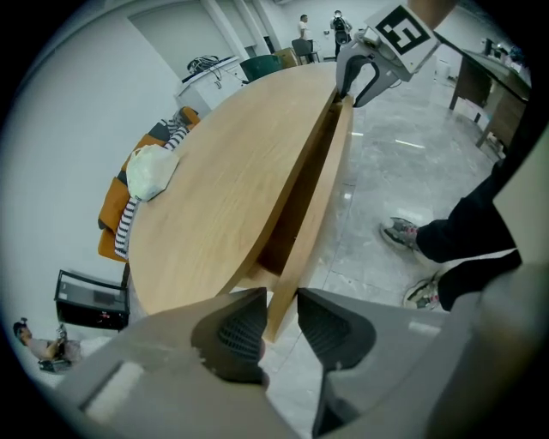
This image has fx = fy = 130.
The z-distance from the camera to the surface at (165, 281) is 0.114 meters.
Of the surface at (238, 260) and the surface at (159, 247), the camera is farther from the surface at (159, 247).
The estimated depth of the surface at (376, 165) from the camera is 0.550 meters.
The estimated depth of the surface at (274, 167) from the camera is 0.120 meters.
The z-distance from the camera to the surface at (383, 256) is 0.408 meters.
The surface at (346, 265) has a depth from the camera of 0.447 meters.
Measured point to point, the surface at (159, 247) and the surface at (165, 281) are 0.060 meters apart.
